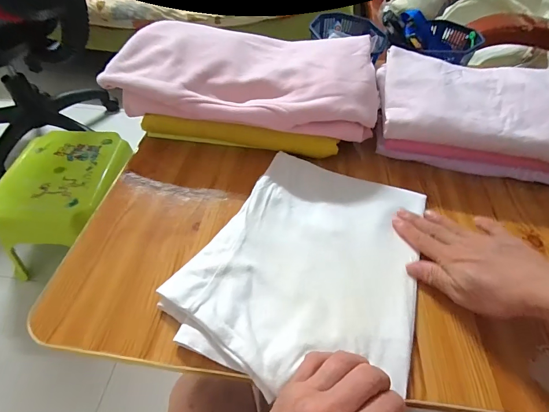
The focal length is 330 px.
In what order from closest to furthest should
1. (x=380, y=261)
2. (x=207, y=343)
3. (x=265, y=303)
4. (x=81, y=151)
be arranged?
(x=207, y=343) < (x=265, y=303) < (x=380, y=261) < (x=81, y=151)

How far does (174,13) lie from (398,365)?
1.434 metres

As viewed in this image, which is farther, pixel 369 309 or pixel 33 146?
pixel 33 146

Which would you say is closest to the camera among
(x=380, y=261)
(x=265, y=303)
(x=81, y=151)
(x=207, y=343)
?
(x=207, y=343)

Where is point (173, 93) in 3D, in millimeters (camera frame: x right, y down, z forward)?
(-125, -139, 411)

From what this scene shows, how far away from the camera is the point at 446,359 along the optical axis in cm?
28.6

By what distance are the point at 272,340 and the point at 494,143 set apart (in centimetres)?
34.2

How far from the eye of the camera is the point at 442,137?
0.400m

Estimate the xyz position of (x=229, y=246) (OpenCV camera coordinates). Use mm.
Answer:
(-46, 42, 340)

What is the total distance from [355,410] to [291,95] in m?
0.340

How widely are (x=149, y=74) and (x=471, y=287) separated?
1.378ft

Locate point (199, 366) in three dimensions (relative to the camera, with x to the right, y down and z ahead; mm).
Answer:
(-62, 133, 275)

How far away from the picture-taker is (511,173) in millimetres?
426

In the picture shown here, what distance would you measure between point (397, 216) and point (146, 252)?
28.1cm

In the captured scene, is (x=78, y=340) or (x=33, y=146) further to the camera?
(x=33, y=146)

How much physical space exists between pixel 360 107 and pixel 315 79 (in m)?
0.069

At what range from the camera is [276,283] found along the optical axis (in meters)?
0.316

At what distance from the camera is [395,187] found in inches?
16.12

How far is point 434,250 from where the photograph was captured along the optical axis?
334 mm

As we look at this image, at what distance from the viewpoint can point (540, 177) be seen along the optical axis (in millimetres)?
418

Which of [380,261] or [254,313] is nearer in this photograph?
[254,313]

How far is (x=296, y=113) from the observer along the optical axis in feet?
1.324

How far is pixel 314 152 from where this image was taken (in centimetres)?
44.0
